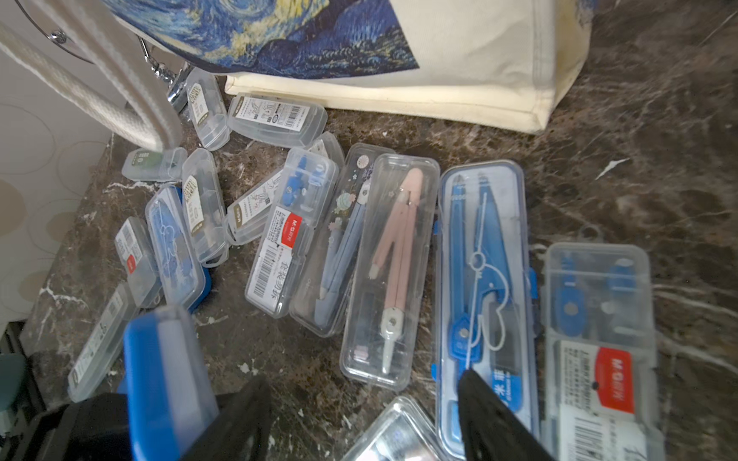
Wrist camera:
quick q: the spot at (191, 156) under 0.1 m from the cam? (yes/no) no
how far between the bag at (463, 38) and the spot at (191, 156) about 0.324 m
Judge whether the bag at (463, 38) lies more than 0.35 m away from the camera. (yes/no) no
